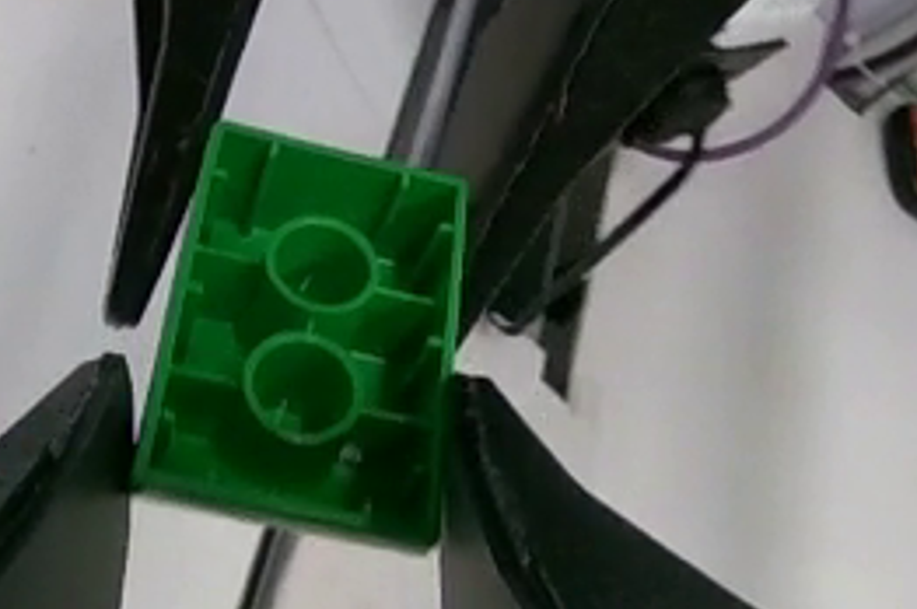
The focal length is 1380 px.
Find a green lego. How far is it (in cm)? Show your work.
Position in the image: (302, 327)
Endpoints: (281, 521), (357, 155)
Span in the image = √((357 − 281)² + (521 − 155)²) = 374 px
True span ≈ 4.3 cm
Distance = focal length × true span / span in the image = 1380 × 4.3 / 374 = 15.9 cm
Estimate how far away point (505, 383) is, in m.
0.610
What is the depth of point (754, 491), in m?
0.686
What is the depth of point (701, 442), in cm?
67.8
